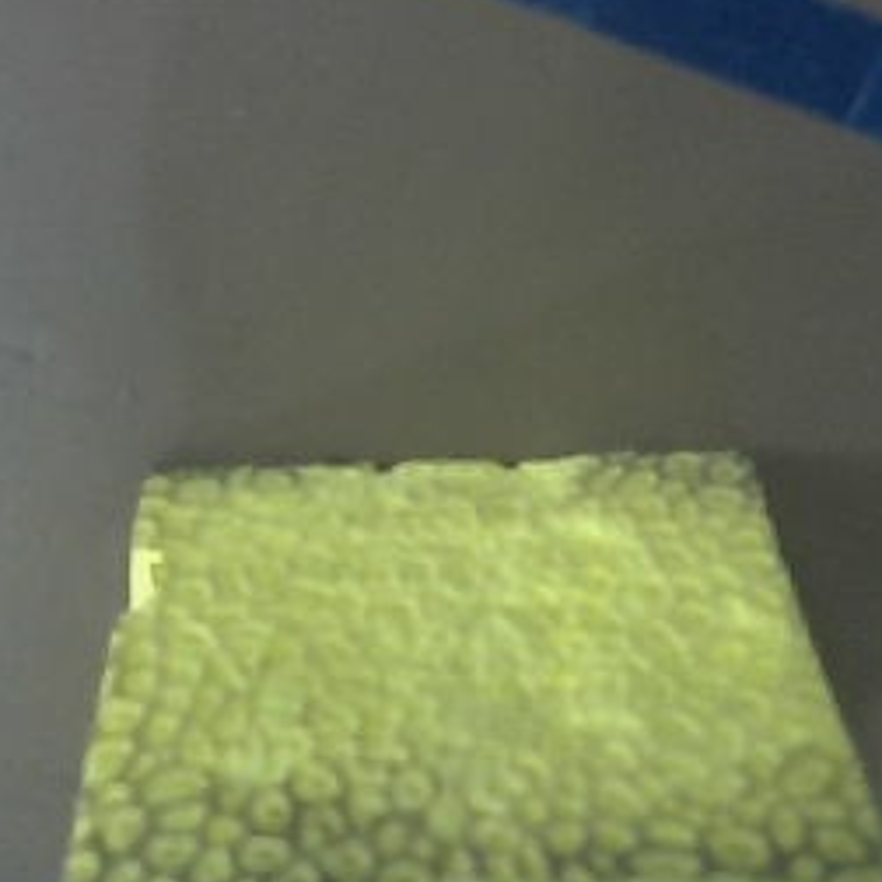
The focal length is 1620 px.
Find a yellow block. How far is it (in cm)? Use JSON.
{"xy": [484, 876], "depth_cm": 11.2}
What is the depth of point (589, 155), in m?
0.15
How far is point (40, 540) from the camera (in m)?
0.17
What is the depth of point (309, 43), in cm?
14.2
